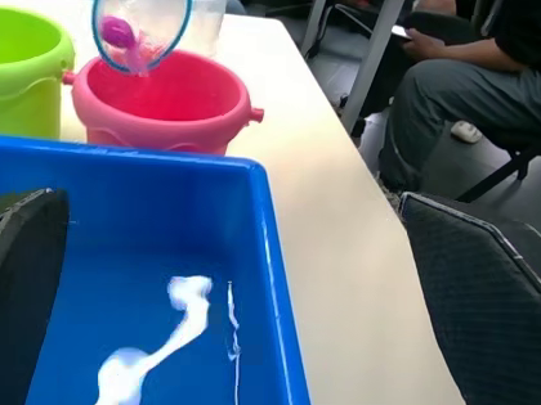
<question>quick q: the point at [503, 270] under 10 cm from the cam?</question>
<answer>Yes</answer>
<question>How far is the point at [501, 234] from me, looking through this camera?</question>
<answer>It's about 7.5 cm away.</answer>
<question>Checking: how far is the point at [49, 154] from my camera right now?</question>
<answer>Approximately 25.2 cm.</answer>
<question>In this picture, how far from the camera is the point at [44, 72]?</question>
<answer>Estimated at 29.5 cm.</answer>
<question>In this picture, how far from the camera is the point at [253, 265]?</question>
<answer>It's roughly 23.1 cm from the lens.</answer>
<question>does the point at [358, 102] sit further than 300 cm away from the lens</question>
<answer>No</answer>
